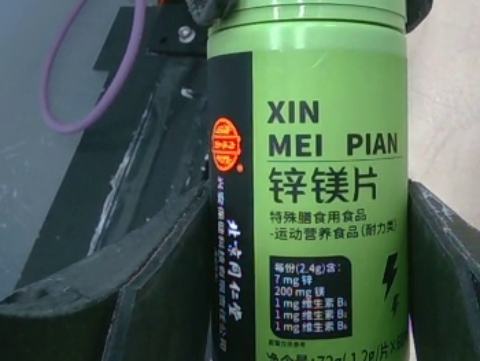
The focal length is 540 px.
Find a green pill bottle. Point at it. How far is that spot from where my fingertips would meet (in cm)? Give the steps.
Where the fingertips would meet: pixel (311, 194), depth ≈ 14.9 cm
Green pill bottle: pixel (307, 62), depth ≈ 11.0 cm
Ahead = object depth - fingertip depth = 11.0 - 14.9 = -3.9 cm
Right of the fingertips ≈ 0.0 cm
Down from the fingertips ≈ -3.1 cm
Total distance = √(ahead² + right² + down²) = √((-3.9)² + 0.0² + (-3.1)²) = 5.0 cm
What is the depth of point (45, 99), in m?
0.44
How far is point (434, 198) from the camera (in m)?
0.13
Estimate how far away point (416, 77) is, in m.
0.37
